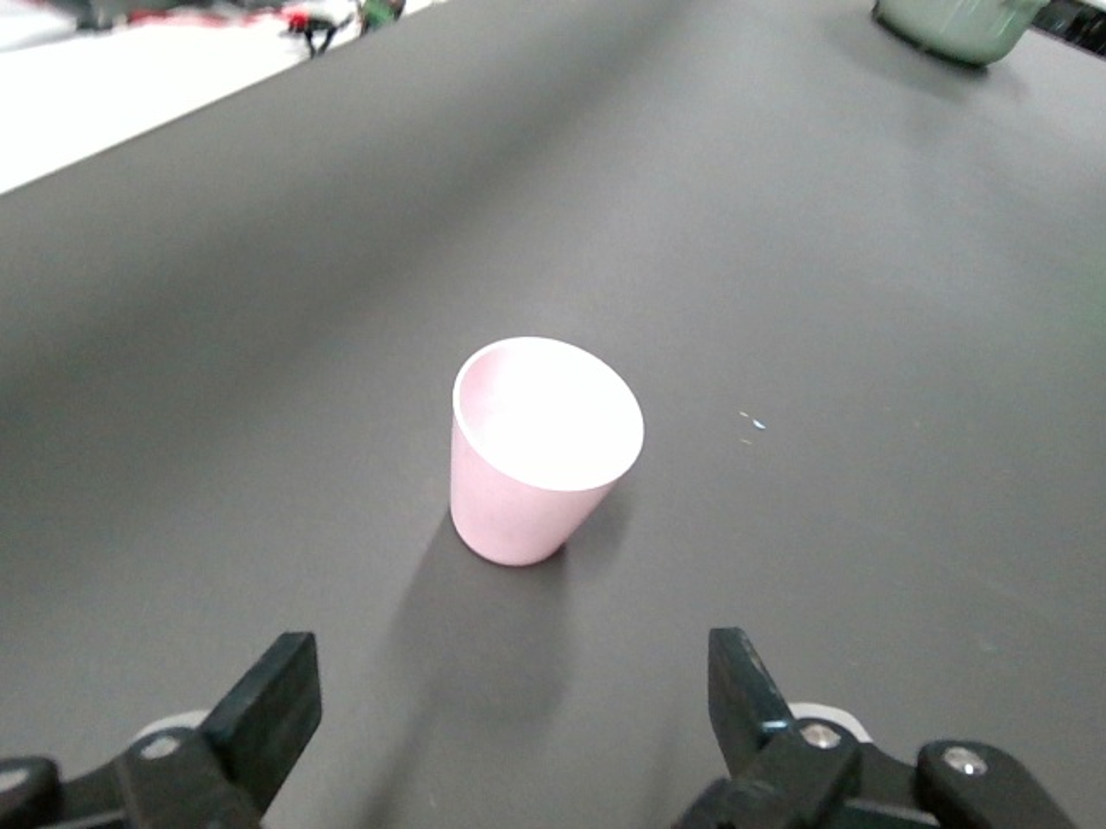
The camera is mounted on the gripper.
Query: 100mm wide hole, the cup seen at [546, 422] pass or not
Yes or no?
Result: yes
Query: Work out how far the cup seen at [546, 422] is from the camera's viewpoint. Roughly is fine.
Result: 305mm
